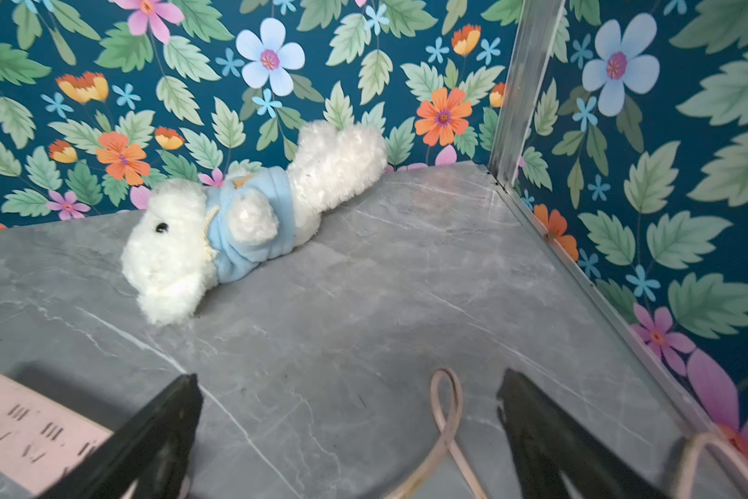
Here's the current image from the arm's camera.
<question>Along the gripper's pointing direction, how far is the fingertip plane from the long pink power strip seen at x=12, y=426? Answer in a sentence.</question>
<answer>Looking down the gripper's axis, the fingertips are behind the long pink power strip seen at x=12, y=426 by 3.5 inches.</answer>
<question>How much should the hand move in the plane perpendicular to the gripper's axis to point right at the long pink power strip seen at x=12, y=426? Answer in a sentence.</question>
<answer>In the plane at right angles to the fingers, the tool must move to align with the long pink power strip seen at x=12, y=426 by 10.5 inches to the left and 6.6 inches down.</answer>
